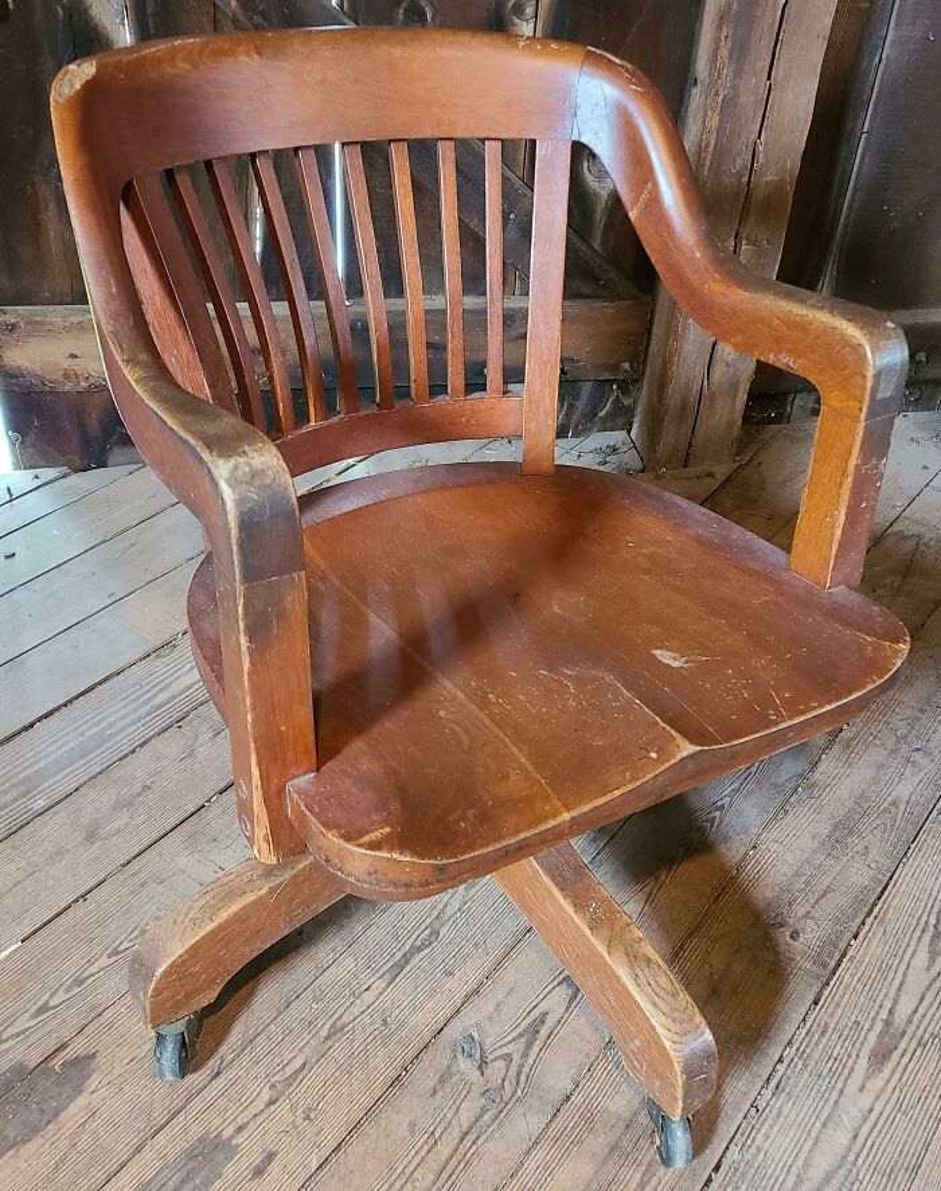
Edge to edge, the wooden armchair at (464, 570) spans 0.57 m.
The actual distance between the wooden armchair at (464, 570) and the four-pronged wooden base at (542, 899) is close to 0.28 m.
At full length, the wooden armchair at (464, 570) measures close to 0.90 m.
